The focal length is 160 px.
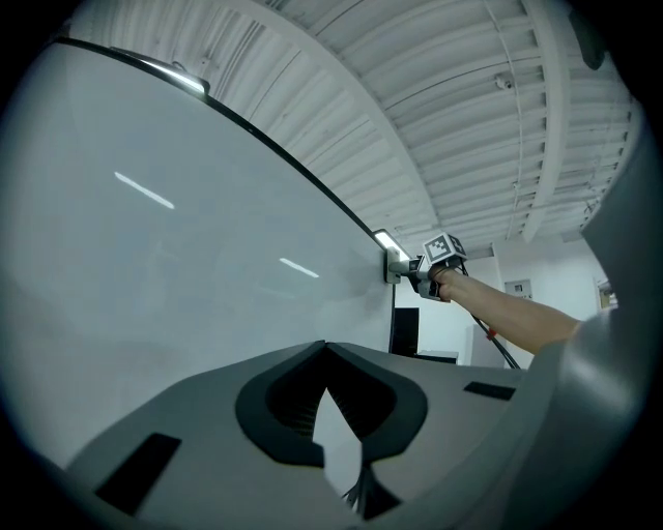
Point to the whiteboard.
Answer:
(155,270)

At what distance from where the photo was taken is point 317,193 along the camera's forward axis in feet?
1.116

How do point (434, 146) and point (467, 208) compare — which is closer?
point (434, 146)

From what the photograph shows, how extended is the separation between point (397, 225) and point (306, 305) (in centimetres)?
239.9

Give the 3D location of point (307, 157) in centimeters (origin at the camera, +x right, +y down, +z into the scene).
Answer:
(-23.0, -107.4, 145.8)

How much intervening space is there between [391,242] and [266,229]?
197.8cm

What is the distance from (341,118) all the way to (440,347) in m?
3.459

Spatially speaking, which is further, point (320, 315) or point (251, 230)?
point (320, 315)

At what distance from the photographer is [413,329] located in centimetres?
167.8

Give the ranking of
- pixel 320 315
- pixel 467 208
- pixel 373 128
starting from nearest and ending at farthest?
1. pixel 320 315
2. pixel 373 128
3. pixel 467 208

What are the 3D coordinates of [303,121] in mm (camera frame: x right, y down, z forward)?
(-228, -1215, 1090)

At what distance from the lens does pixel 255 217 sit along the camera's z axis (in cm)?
23.0

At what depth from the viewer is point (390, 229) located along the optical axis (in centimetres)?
243.4

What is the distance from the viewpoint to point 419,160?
1.261 meters

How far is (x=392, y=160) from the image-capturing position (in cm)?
133.0

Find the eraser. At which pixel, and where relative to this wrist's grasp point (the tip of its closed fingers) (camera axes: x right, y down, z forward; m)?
(392, 268), offset (0.178, -0.029, 0.332)

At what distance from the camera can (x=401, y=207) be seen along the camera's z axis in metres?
1.924

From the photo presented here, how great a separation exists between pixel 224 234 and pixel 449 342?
326.9 centimetres

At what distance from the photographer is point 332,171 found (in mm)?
1589
